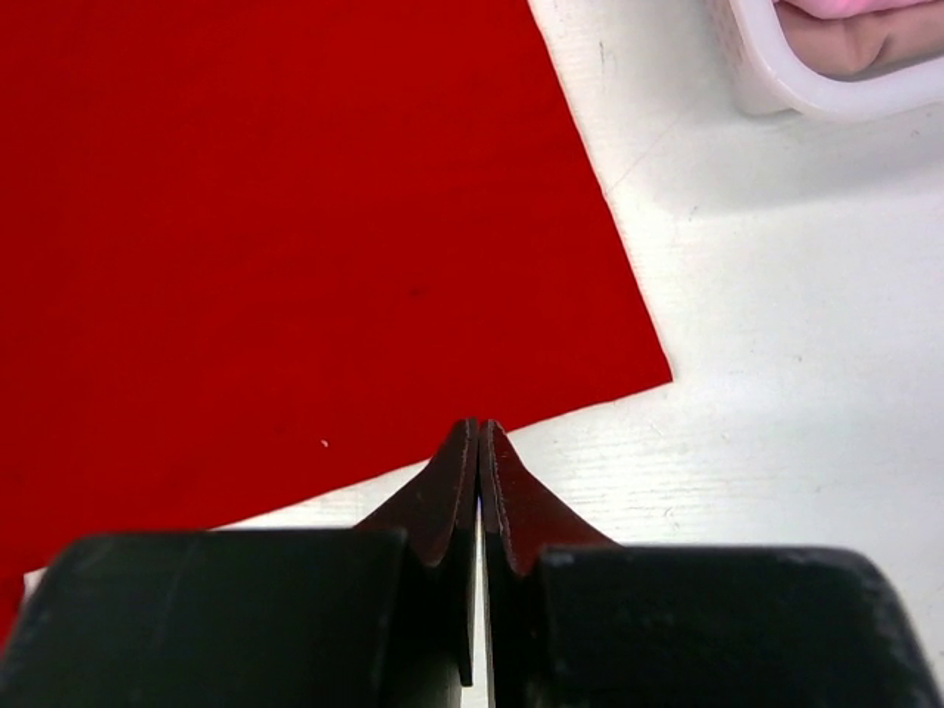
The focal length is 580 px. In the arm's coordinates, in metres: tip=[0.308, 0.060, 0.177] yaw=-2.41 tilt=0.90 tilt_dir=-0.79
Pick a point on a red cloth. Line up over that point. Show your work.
Red cloth: at (310, 235)
Going straight down, the gripper lands at: (497, 404)
Error right in the picture ≈ -0.101 m
Error up in the picture ≈ 0.091 m
Picture right, in the arm's axes = (cos(yaw), sin(yaw)) = (cos(-2.41), sin(-2.41)) = (-0.744, -0.668)
Picture up, in the arm's axes = (-sin(yaw), cos(yaw)) = (0.668, -0.744)
Move = error right × picture right + error up × picture up = -0.101 × (-0.744, -0.668) + 0.091 × (0.668, -0.744) = (0.136, 0.000) m
Goal = tip + move = (0.308, 0.060) + (0.136, 0.000) = (0.444, 0.060) m
Length of the move = √(0.136² + 0.000²) = 0.136 m
Lined up to begin with (within 0.02 m)? 0.136 ≥ 0.02, so no
